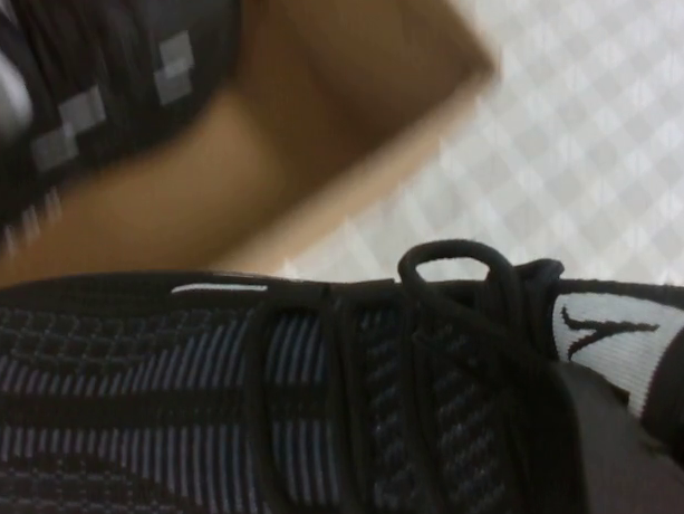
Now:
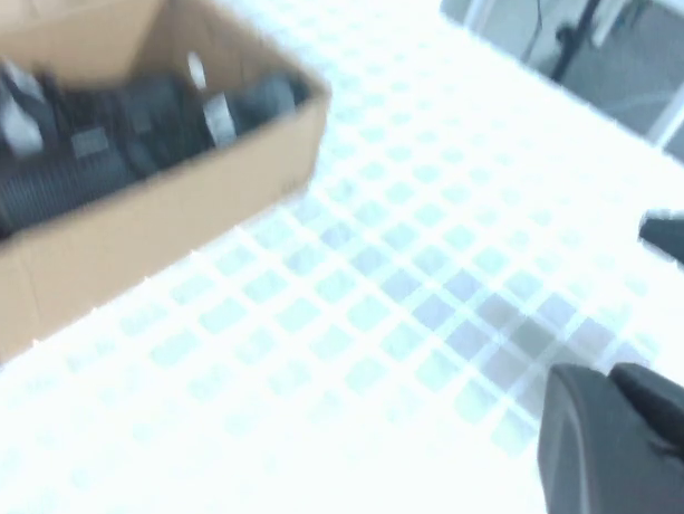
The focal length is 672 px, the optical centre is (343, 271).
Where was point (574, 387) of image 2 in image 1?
on the gripper
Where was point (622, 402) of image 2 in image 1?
on the gripper
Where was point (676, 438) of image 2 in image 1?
on the gripper
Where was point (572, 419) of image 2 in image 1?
on the gripper
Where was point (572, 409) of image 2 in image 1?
on the gripper
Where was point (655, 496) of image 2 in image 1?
on the gripper
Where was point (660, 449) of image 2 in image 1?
on the gripper
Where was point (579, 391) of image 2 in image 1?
on the gripper
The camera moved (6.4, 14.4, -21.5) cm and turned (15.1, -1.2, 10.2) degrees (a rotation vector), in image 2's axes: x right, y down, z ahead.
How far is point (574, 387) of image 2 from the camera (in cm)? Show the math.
Same point in image 1: it moves with the camera, so can't triangulate
Estimated depth: about 10.0 cm
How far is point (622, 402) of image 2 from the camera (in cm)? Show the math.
Same point in image 1: it moves with the camera, so can't triangulate
Estimated depth: about 9.3 cm
